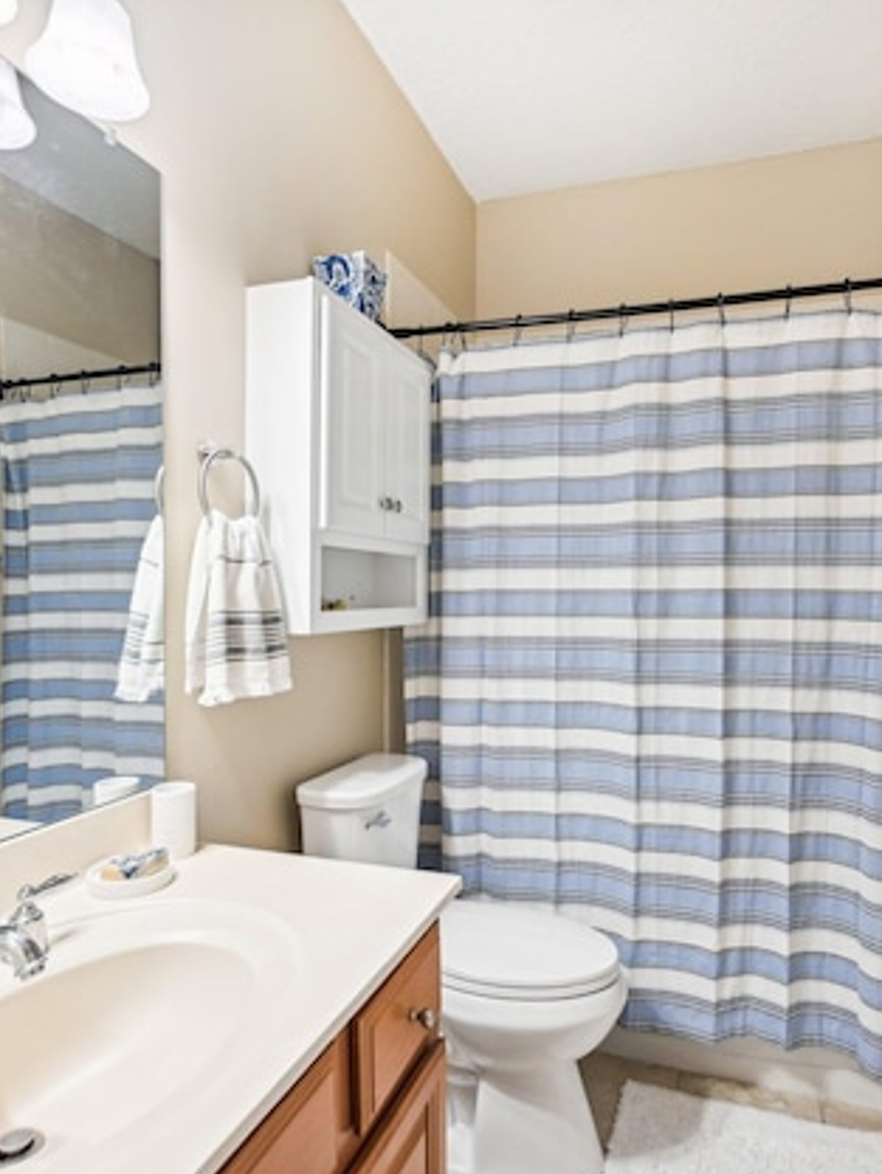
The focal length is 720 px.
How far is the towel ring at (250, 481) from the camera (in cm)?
133.4
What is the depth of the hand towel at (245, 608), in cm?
128.1
